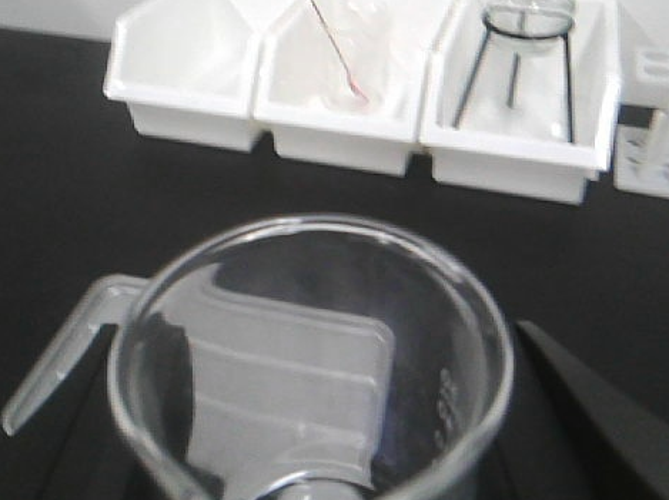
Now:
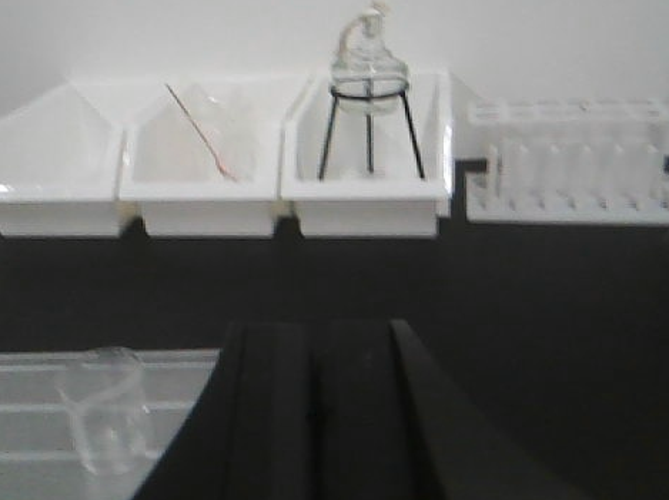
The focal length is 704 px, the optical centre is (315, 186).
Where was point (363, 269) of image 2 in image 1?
[496, 230]
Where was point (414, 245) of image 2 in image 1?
[554, 209]
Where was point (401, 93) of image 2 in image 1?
[564, 35]
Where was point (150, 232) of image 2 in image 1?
[279, 152]
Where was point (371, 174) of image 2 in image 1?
[510, 109]
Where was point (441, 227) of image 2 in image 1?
[586, 193]
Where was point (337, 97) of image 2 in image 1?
[490, 30]
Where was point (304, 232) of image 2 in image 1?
[437, 177]
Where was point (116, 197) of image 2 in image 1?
[250, 115]
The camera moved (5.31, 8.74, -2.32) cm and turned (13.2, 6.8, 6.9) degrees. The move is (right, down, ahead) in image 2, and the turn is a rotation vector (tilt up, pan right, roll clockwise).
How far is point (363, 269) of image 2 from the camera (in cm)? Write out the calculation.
Same point in image 1: (496, 230)
Lens distortion: small
Corrected for the turn = (496, 230) rotated by (-13.2, -6.8, -6.9) degrees = (428, 377)
Parallax in y = 377 - 269 = 108 px
Pixels from centre = 377 - 186 = 191 px
Depth = (focal length * move down - pixels from centre * move ahead) / parallax = (704 * 8.74 - 191 * (-2.32)) / 108 = (6152.96 - (-443.12)) / 108 = 6596.08 / 108 = 61.1 cm
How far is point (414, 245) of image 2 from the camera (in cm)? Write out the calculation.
Same point in image 1: (554, 209)
Lens distortion: small
Corrected for the turn = (554, 209) rotated by (-13.2, -6.8, -6.9) degrees = (480, 347)
Parallax in y = 347 - 245 = 102 px
Pixels from centre = 347 - 186 = 161 px
Depth = (focal length * move down - pixels from centre * move ahead) / parallax = (704 * 8.74 - 161 * (-2.32)) / 102 = (6152.96 - (-373.52)) / 102 = 6526.48 / 102 = 64.0 cm
